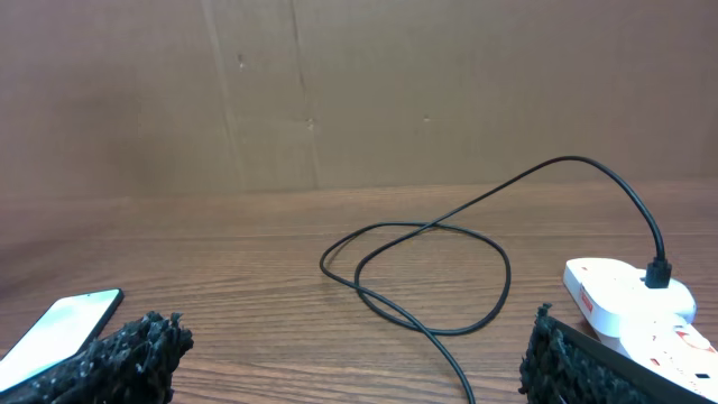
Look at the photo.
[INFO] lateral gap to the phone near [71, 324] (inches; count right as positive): -11.7
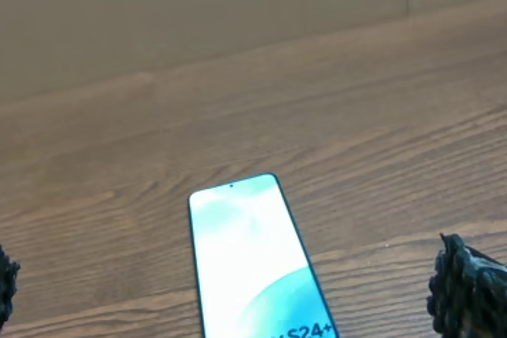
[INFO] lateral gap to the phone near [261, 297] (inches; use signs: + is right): +0.8
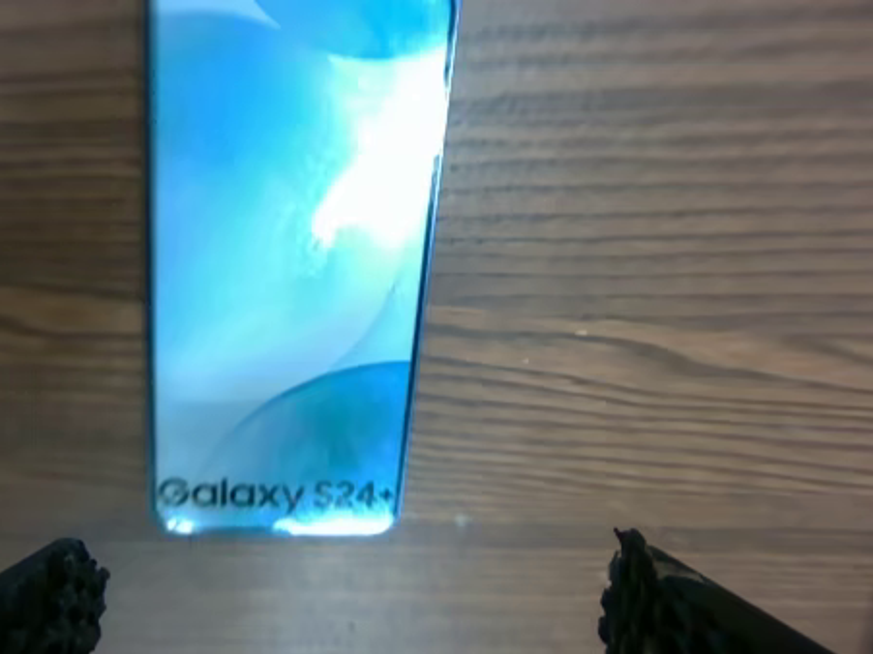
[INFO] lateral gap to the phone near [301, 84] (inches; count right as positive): -0.5
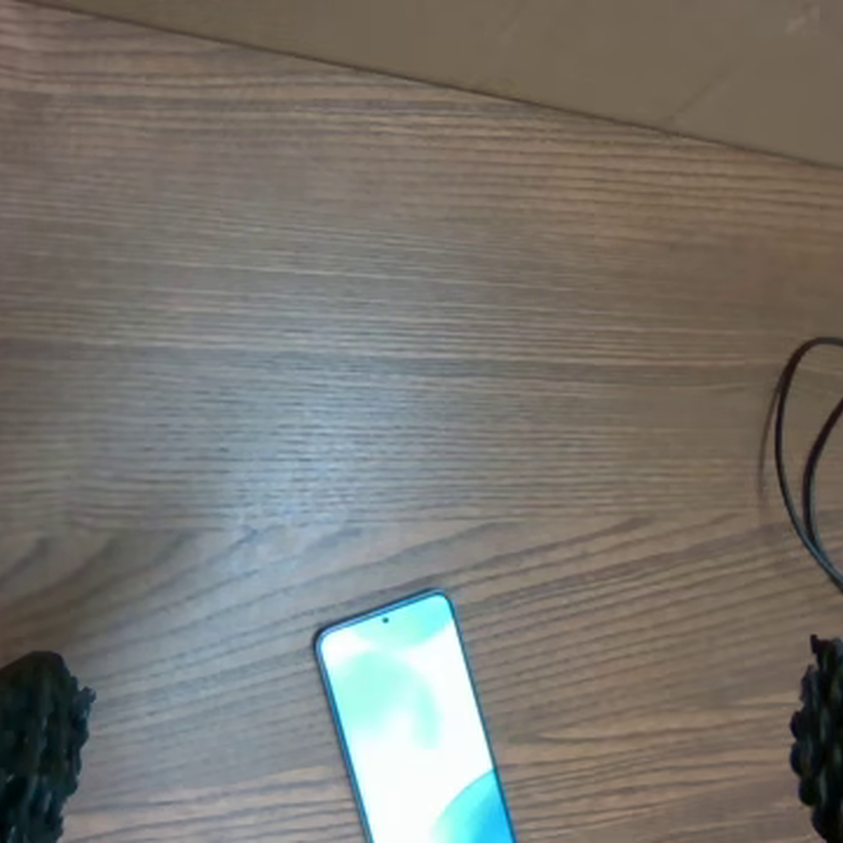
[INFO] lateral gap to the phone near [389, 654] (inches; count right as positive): -1.1
